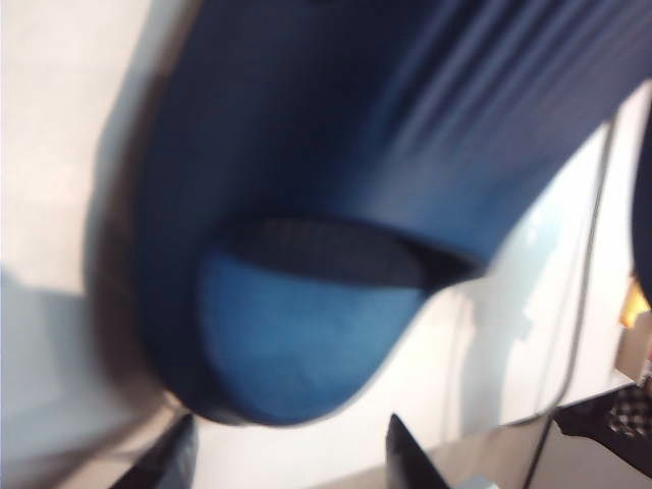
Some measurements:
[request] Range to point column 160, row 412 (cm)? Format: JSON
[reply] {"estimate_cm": 12}
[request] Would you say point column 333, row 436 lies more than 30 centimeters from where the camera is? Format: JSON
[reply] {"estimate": false}
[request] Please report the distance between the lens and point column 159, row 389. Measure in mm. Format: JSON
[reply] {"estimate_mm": 117}
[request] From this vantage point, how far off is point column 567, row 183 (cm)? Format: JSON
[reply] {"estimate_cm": 35}
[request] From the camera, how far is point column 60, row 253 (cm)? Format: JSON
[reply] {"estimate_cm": 9}
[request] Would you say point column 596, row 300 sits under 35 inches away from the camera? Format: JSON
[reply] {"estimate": true}
